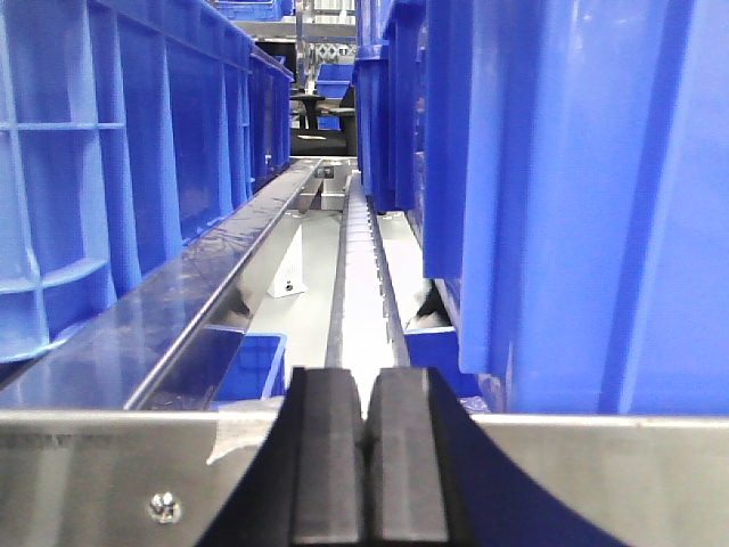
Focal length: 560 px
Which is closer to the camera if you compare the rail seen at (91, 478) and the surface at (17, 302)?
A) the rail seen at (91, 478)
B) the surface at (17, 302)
A) the rail seen at (91, 478)
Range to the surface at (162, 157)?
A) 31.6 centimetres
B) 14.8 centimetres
A) 31.6 centimetres
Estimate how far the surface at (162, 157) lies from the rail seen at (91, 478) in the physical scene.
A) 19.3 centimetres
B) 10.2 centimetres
A) 19.3 centimetres
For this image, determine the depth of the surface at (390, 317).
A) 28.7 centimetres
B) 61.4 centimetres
A) 28.7 centimetres
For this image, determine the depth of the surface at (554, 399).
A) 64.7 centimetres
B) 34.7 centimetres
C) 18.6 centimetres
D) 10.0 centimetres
C) 18.6 centimetres
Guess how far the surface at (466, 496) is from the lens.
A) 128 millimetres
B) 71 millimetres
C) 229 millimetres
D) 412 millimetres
B) 71 millimetres
